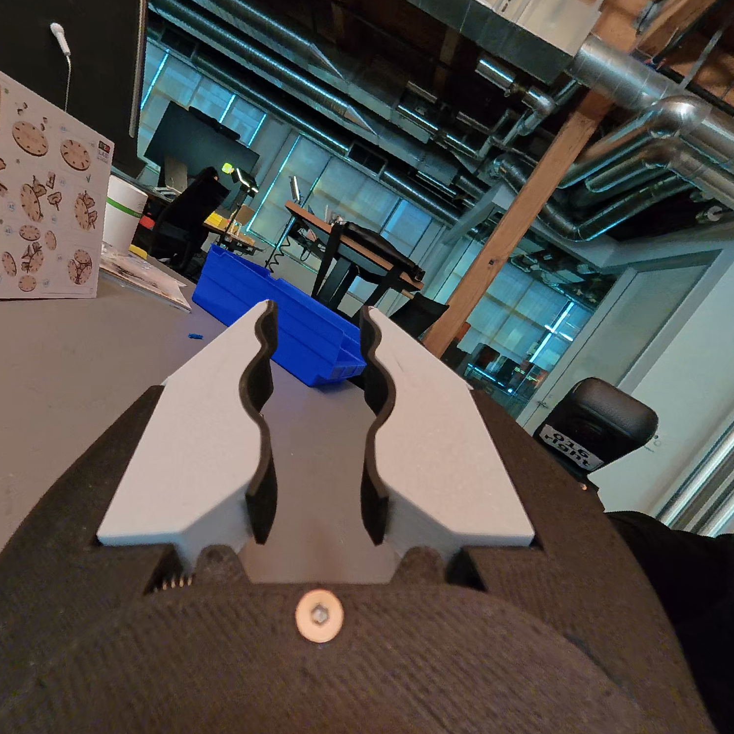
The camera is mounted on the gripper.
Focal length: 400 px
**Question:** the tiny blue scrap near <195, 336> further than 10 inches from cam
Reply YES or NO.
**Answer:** YES

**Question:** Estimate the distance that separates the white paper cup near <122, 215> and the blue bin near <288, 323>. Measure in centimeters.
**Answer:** 33.5 centimeters or so.

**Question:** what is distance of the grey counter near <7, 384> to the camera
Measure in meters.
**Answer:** Maybe 0.220 meters.

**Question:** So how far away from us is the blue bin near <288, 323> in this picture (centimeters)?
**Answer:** 59.9 centimeters or so.

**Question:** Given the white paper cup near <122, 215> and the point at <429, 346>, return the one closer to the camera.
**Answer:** Going with the white paper cup near <122, 215>.

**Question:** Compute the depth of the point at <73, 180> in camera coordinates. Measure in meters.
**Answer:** About 0.343 meters from the camera.

